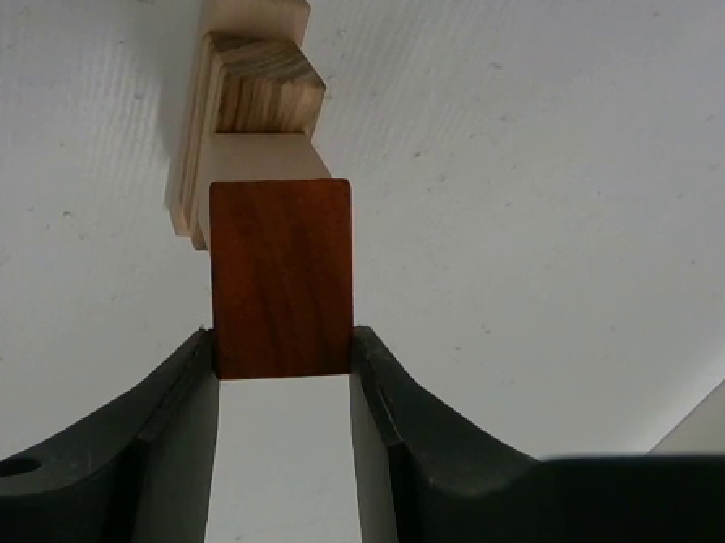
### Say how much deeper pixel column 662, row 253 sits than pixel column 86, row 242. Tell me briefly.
About 15.2 centimetres further away.

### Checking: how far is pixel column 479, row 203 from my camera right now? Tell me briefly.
Roughly 29.7 centimetres.

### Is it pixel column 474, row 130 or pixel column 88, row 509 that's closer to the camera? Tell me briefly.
Pixel column 88, row 509, by the look of it.

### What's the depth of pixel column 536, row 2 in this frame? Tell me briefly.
I'd say 23.6 centimetres.

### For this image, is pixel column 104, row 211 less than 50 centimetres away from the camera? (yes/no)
Yes.

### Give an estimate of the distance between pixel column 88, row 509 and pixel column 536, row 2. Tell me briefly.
Just about 23.1 centimetres.

